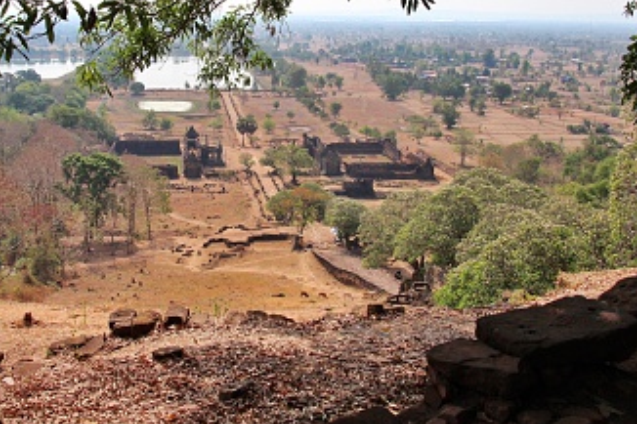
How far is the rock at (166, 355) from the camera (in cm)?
605.3
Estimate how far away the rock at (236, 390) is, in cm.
466.4
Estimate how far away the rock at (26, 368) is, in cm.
678.9
